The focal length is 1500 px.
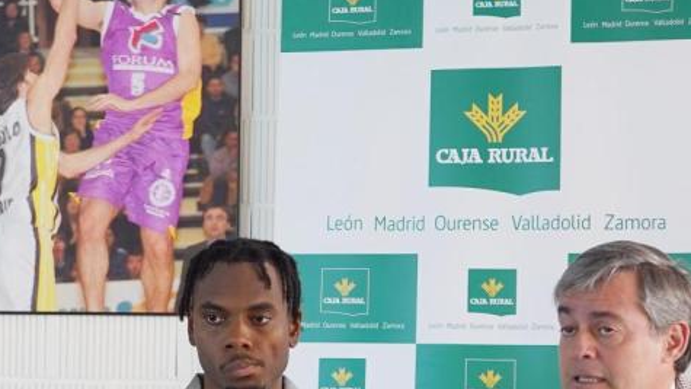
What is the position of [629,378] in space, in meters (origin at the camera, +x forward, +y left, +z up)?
(2.52, -0.47, -0.31)

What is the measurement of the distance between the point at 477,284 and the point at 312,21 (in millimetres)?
823

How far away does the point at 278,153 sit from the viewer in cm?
392

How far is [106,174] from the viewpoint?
4170mm

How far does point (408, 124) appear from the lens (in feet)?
12.8

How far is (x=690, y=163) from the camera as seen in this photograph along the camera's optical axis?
3752 mm

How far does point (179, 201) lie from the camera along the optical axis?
416 centimetres

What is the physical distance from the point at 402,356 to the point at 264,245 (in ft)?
4.31

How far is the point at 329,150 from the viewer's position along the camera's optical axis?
3.91m

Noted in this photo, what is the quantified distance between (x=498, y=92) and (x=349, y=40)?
416 mm

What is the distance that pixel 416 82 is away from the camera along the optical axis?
390 centimetres

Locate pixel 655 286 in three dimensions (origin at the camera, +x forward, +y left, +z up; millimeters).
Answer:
(2547, -522, -155)

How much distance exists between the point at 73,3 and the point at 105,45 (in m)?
0.16

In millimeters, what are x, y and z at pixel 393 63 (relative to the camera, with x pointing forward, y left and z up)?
(3921, -124, 340)

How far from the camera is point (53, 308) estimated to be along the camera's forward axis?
13.6 ft

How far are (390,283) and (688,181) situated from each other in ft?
2.57

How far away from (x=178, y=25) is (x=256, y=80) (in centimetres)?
27

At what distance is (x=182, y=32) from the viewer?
13.8ft
